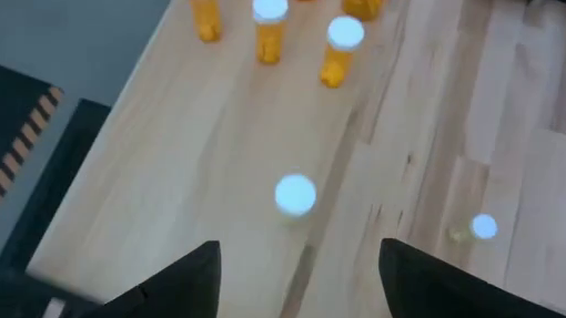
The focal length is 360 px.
If a vertical line swept across the image from left to right, which would it hit last: the orange medicine bottle near (205, 34) or the white cap near (346, 31)? -> the white cap
When the gripper slides sideways to push the orange medicine bottle near (205, 34), which side of the gripper trails, left or right, from the camera's view? -> right
